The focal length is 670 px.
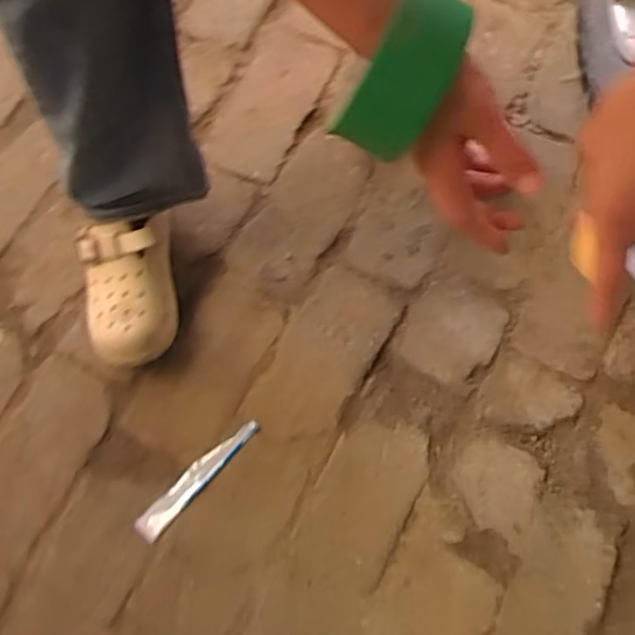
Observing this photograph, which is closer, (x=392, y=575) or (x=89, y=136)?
(x=89, y=136)

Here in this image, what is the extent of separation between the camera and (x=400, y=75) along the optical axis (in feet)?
1.192

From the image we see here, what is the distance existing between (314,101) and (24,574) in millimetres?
697

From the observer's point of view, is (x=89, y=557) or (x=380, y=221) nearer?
(x=89, y=557)

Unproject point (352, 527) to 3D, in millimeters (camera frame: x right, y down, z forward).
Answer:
(40, 240, 765)

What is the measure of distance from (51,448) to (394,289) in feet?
1.530

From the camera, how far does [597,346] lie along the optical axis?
0.826 metres

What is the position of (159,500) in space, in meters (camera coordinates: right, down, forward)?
(-0.184, 0.214, 0.781)

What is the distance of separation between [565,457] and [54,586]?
605mm

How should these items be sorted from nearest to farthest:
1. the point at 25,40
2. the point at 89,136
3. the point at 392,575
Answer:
the point at 25,40, the point at 89,136, the point at 392,575

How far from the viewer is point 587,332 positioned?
2.732 feet

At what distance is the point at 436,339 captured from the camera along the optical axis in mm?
831

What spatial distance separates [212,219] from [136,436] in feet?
0.948

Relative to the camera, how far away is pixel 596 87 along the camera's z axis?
84.2cm

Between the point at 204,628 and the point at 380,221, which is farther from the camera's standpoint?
the point at 380,221

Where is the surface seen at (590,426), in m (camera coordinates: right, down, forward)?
(0.325, 0.130, 0.797)

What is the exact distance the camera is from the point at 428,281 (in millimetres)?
852

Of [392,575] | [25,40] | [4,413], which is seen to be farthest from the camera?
[4,413]

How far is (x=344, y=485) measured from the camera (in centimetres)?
77.8

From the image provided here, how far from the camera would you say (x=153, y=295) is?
2.597ft

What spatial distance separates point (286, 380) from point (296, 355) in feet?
0.108

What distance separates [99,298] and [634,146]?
620 millimetres

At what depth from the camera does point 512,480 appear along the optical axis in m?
0.781
